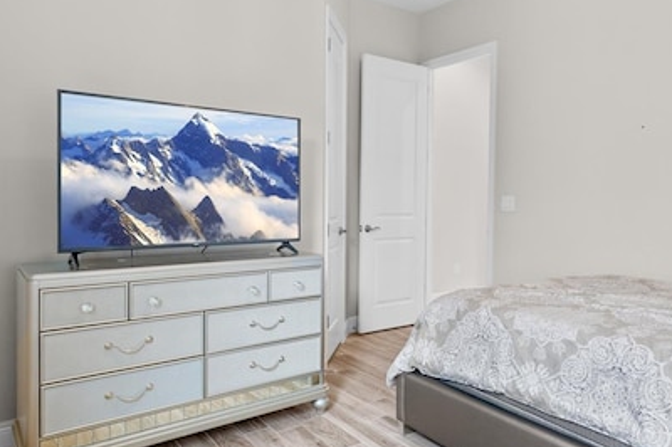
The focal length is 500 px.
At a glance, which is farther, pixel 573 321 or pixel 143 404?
pixel 143 404

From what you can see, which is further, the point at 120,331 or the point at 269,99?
the point at 269,99

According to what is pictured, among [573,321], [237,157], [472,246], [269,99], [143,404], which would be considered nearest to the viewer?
[573,321]

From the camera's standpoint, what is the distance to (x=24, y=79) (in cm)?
226

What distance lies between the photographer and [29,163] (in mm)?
2289

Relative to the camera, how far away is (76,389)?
1.98 m

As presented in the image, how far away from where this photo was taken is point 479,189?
18.5 ft

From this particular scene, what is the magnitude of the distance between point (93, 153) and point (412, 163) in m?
2.83

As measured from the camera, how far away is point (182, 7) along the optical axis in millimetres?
2672

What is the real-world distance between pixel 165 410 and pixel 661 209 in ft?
9.76

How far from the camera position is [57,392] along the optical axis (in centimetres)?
194

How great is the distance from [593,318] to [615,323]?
0.08 m

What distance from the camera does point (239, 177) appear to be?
254cm

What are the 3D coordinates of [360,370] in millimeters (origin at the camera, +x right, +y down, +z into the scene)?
(163, 968, 3324)

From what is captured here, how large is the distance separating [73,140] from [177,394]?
3.82 feet

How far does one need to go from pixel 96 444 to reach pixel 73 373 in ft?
1.03

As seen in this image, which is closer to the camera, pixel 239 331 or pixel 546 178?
pixel 239 331

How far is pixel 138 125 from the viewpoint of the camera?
2237mm

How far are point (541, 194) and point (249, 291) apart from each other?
2373 mm

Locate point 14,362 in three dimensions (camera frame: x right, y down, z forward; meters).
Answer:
(-1.44, 0.62, 2.29)

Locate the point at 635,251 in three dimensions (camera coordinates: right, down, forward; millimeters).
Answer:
(1903, 174, 3138)

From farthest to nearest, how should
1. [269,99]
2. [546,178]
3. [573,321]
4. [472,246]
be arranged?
[472,246] > [546,178] > [269,99] > [573,321]

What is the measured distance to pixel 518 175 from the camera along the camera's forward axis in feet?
12.5
